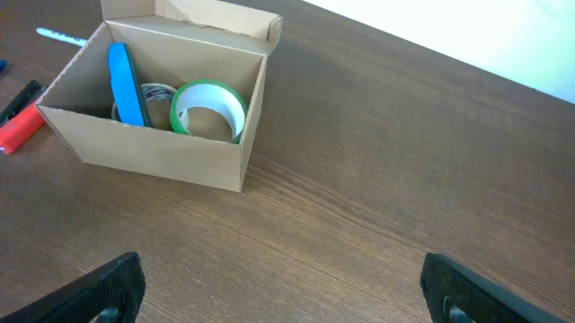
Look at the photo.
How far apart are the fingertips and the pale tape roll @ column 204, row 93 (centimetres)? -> 30.4 centimetres.
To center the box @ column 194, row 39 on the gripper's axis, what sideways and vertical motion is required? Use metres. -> Left: 0.107 metres, up: 0.059 metres.
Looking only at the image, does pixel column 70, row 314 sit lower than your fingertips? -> Yes.
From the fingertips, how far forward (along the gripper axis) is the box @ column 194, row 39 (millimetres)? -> 293 millimetres.
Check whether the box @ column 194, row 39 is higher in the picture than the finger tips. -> Yes.
